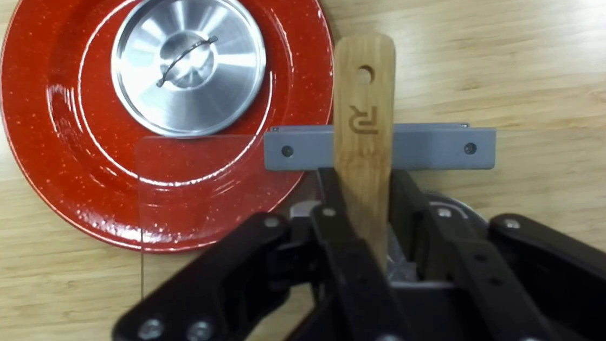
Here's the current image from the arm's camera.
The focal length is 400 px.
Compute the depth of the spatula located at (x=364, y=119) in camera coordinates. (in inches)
6.3
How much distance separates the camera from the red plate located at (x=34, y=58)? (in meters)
0.305
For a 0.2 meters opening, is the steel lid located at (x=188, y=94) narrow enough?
yes
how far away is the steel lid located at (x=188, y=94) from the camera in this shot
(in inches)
12.0
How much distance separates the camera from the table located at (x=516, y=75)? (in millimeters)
293
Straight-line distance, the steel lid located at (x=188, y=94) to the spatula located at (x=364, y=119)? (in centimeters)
18.4
